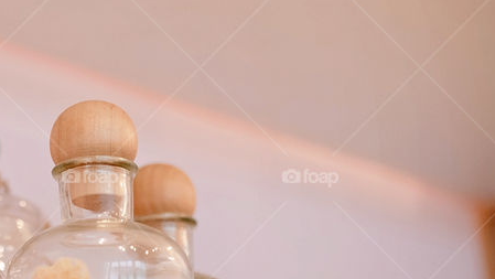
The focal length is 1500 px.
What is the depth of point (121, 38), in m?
1.03
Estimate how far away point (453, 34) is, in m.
1.05
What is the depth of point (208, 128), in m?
1.16
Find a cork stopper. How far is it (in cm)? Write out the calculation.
Location: (93, 132)
Edges: (50, 135), (136, 131)
Apparent size = sqrt((136 - 50)**2 + (135 - 131)**2) = 86 px
Actual size ~ 4.4 cm
Distance from the camera = focal length * actual size / apparent size = 1500 * 4.4 / 86 = 76.7 cm
